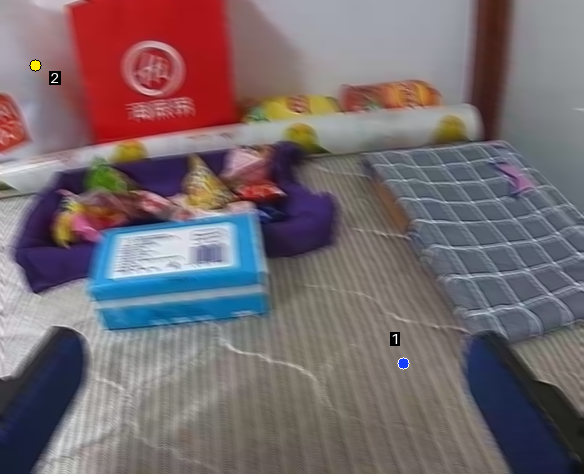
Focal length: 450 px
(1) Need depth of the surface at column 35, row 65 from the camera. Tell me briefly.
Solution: Maybe 53.6 cm.
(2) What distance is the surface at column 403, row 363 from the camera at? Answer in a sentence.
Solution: The depth is 35.0 cm.
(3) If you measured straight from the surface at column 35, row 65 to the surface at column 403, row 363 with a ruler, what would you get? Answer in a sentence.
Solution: It comes to 61.4 cm.
